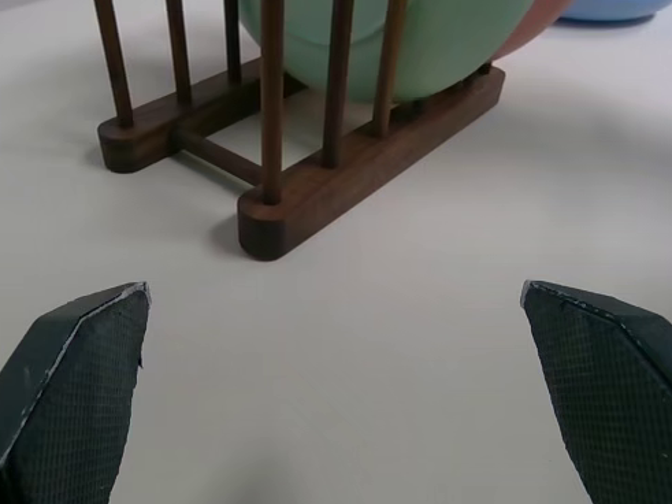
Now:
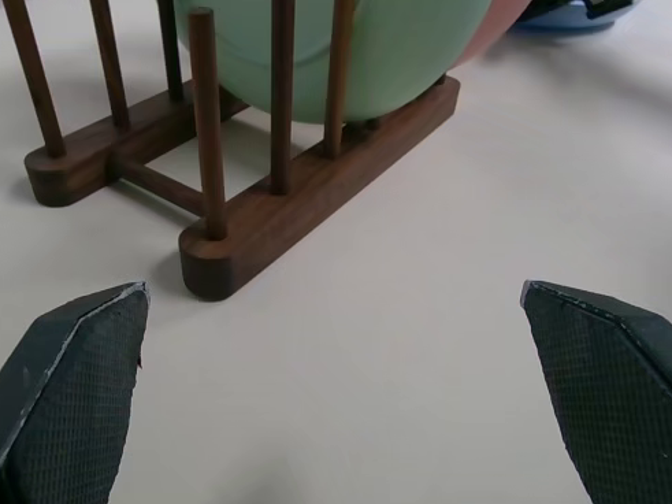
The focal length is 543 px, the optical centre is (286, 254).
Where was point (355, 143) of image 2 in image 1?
[402, 124]
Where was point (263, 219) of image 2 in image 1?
[314, 189]
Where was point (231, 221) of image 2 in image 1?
[286, 188]
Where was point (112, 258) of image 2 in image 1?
[175, 219]
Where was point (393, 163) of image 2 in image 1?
[437, 146]
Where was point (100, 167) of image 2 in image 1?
[164, 139]
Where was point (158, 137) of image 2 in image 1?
[217, 113]
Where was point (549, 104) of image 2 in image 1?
[595, 96]
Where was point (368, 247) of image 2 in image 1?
[410, 220]
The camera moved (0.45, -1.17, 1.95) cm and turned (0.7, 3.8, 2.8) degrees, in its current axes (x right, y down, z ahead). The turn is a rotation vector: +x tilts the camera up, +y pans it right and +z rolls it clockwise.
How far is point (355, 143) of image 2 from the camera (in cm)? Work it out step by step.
Match in image 1: (402, 124)
Lens distortion: small
Without the rotation = (402, 124) rotated by (-0.7, -3.8, -2.8) degrees = (358, 128)
Disparity in y = 128 − 143 = -15 px
Pixels from centre = 128 − 254 = -126 px
Depth = (focal length × move down − pixels from centre × move ahead) / disparity = (543 × (-1.17) − (-126) × 1.95) / (-15) = (-635.31 − (-245.7)) / (-15) = -389.61 / (-15) = 26.0 cm
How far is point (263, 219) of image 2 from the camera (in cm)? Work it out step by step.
Match in image 1: (314, 189)
Lens distortion: small
Without the rotation = (314, 189) rotated by (-0.7, -3.8, -2.8) degrees = (275, 195)
Disparity in y = 195 − 219 = -24 px
Pixels from centre = 195 − 254 = -59 px
Depth = (focal length × move down − pixels from centre × move ahead) / disparity = (543 × (-1.17) − (-59) × 1.95) / (-24) = (-635.31 − (-115.05)) / (-24) = -520.26 / (-24) = 21.7 cm
